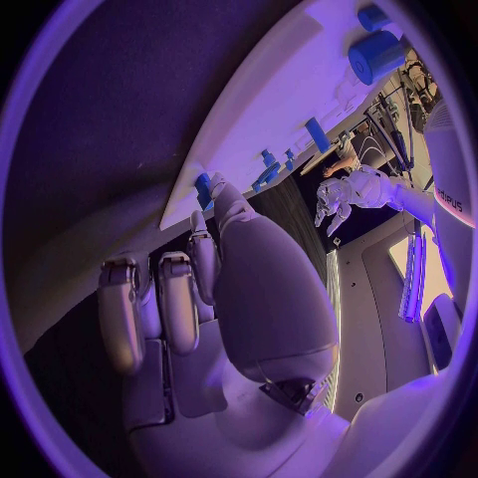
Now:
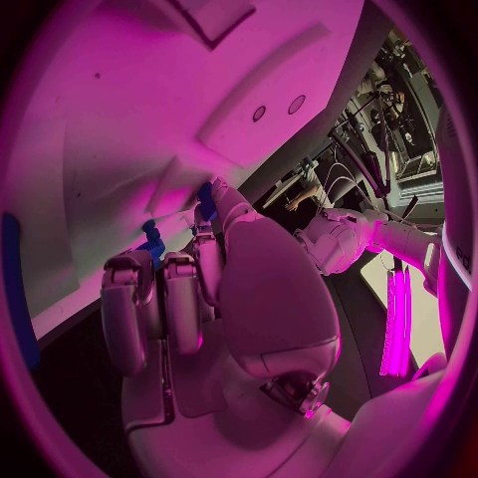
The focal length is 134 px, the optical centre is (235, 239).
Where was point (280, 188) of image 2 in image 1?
[317, 157]
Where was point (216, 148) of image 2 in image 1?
[324, 125]
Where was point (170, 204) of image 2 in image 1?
[302, 143]
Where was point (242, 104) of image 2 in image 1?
[336, 113]
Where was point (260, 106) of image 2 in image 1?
[340, 113]
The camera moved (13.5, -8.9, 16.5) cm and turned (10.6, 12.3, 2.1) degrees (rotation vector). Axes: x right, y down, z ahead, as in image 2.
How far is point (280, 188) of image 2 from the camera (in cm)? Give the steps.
In image 1: (317, 157)
Lens distortion: too large to triangulate
Depth by eye ≈ 147.4 cm
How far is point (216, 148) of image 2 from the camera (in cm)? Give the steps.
In image 1: (324, 125)
Lens distortion: too large to triangulate
Depth by eye ≈ 9.0 cm
